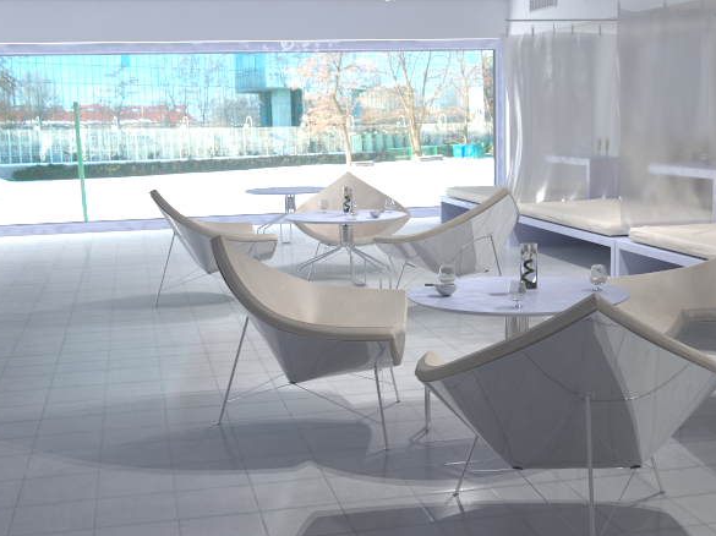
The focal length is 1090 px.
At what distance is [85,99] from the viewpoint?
43.3 feet

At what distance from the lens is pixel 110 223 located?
11.8 m

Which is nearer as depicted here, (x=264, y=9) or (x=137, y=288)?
(x=137, y=288)

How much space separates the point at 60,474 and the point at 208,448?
0.54 meters

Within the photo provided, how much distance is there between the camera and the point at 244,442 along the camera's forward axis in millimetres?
4081

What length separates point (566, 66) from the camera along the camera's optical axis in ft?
31.5

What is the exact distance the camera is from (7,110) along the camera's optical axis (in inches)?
513

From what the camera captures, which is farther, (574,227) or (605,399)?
(574,227)

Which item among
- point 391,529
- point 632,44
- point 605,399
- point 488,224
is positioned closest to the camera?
point 605,399

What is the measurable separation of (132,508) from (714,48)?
18.4ft

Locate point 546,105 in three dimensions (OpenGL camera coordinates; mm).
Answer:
(1664, 1430, -9588)

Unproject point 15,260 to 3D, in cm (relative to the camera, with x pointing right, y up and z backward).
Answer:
(-303, 7, -964)

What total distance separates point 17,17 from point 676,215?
7.13 metres

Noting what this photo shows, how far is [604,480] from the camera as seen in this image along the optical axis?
355cm

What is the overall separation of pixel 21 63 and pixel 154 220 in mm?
2806

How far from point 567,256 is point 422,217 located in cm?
376

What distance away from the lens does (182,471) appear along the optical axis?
3763mm

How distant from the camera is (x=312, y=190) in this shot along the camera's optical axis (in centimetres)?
978

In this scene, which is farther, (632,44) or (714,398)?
(632,44)

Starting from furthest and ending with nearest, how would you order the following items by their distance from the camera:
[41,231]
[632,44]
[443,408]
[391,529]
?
[41,231] → [632,44] → [443,408] → [391,529]

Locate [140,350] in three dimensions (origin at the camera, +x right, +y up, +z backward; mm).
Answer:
(-1152, -438, -5752)

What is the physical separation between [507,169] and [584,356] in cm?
1004

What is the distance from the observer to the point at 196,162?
44.5ft
